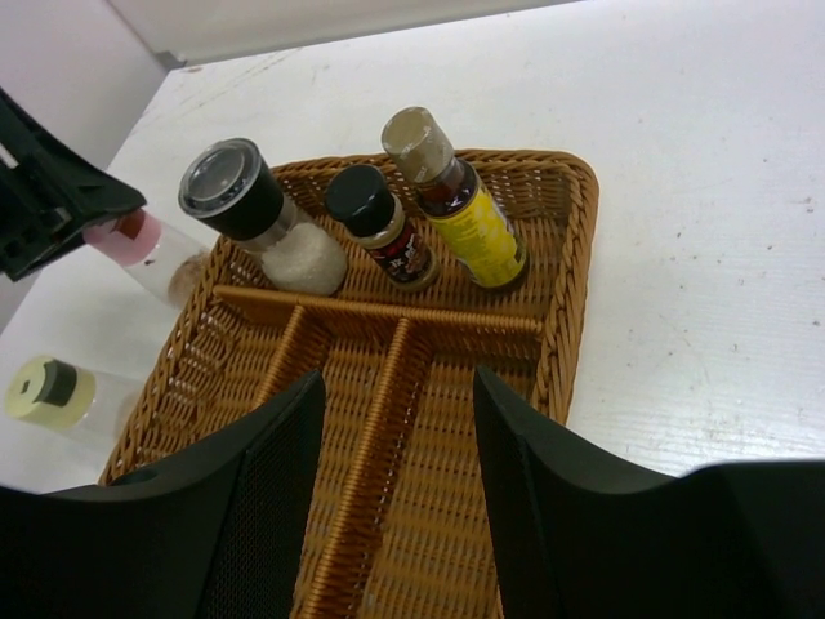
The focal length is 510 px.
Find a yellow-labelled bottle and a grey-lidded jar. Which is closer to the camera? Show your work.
Yellow-labelled bottle: pixel (459, 206), depth ≈ 27.3 cm
Grey-lidded jar: pixel (230, 192), depth ≈ 31.2 cm
Comparison: 27.3 < 31.2
Answer: yellow-labelled bottle
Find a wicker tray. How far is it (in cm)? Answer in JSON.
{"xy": [396, 544], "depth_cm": 30.8}
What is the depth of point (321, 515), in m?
0.333
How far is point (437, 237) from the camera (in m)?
0.401
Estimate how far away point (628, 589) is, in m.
0.050
